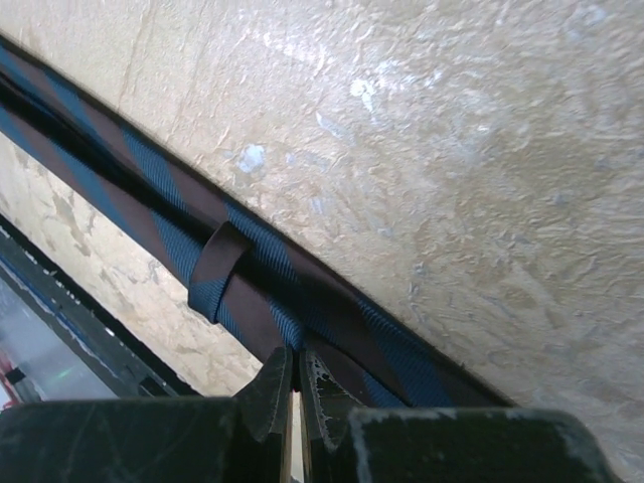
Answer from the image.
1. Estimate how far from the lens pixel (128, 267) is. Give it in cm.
26.4 cm.
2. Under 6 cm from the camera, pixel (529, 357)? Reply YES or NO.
NO.
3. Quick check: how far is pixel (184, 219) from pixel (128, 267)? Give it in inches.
4.1 in.
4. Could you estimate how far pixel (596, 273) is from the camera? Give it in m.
0.101 m.
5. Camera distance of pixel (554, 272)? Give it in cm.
10.7 cm.
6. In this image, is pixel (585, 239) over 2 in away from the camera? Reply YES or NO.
YES.
